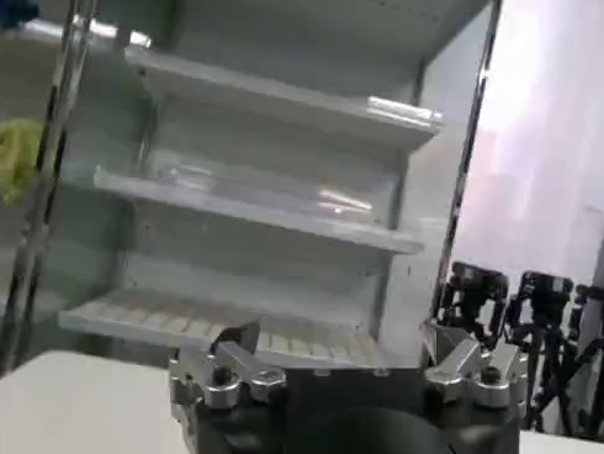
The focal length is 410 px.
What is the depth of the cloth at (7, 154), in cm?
101.9
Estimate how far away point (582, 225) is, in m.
1.845
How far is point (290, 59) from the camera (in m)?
1.446
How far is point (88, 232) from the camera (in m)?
1.120
